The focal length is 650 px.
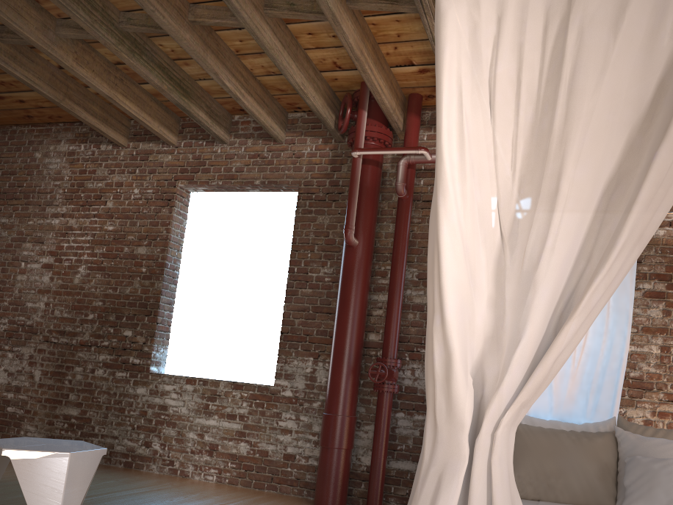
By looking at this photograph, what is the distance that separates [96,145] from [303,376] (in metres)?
3.37

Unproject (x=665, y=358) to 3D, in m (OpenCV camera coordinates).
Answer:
(2.36, 0.76, 4.49)

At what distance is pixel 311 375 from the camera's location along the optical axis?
215 inches

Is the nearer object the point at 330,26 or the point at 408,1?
the point at 408,1

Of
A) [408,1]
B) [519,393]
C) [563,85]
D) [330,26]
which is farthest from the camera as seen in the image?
[330,26]

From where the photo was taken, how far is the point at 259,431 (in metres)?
5.51

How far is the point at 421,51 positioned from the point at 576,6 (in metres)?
3.30

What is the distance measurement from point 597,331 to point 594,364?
0.62ft

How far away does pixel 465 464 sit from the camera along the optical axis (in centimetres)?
148

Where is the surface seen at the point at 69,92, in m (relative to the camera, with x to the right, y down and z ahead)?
(-2.38, -1.41, 6.02)

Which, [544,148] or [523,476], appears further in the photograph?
[523,476]

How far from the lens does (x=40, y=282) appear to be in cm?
675

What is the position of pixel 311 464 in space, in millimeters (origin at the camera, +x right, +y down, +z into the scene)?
(-204, 1753, 5279)

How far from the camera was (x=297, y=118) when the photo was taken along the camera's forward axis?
6071 mm

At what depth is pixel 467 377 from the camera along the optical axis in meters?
1.54

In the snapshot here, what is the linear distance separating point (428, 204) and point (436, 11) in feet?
12.0

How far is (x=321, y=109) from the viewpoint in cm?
536

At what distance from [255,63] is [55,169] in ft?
9.54

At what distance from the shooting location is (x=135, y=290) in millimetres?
6312

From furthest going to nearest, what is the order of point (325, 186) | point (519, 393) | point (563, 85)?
point (325, 186)
point (563, 85)
point (519, 393)

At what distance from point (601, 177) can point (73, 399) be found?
590 cm

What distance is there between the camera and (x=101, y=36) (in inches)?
187

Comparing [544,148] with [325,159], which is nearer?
[544,148]
